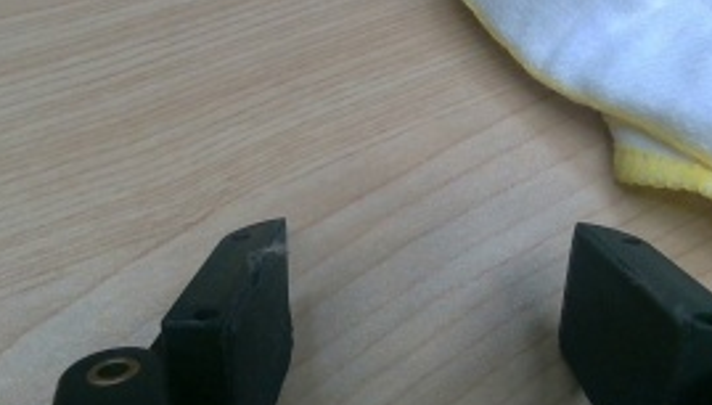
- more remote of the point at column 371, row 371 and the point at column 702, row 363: point at column 371, row 371
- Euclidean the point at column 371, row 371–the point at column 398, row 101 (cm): 6.6
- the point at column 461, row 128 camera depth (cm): 13.4
